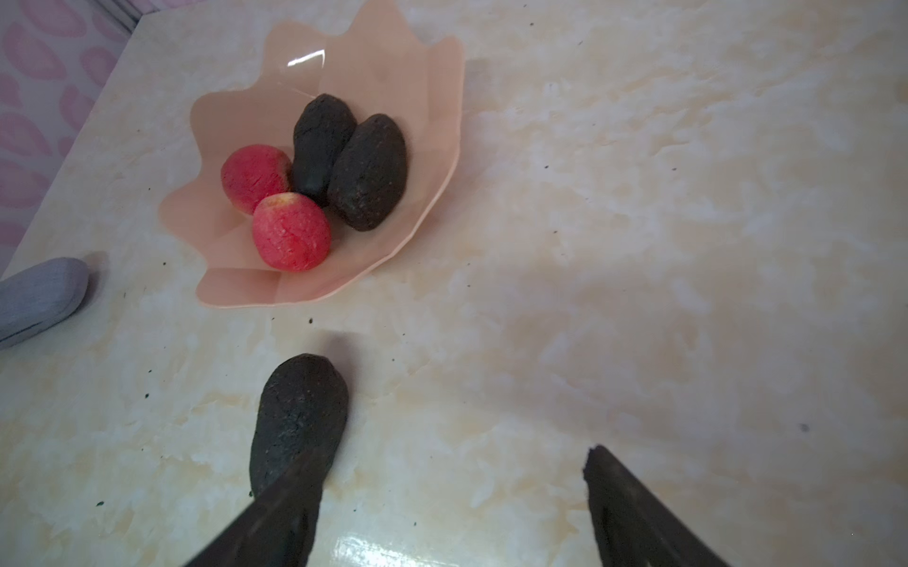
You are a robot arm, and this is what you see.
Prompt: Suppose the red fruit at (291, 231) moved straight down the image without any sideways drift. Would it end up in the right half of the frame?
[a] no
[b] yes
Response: a

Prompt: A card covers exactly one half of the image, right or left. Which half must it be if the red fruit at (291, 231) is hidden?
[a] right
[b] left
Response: b

